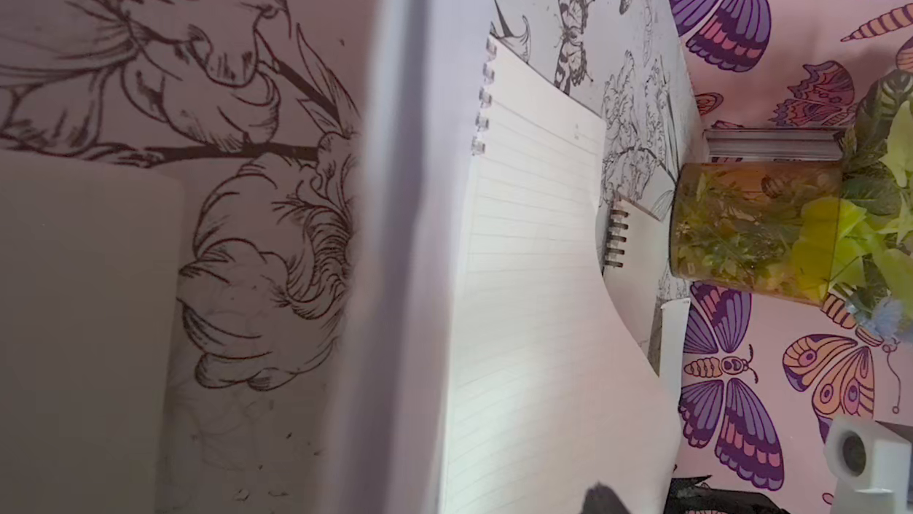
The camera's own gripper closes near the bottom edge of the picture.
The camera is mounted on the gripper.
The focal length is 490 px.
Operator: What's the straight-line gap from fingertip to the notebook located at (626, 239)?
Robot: Approximately 357 millimeters.
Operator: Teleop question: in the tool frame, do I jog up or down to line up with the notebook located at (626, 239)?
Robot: Down.
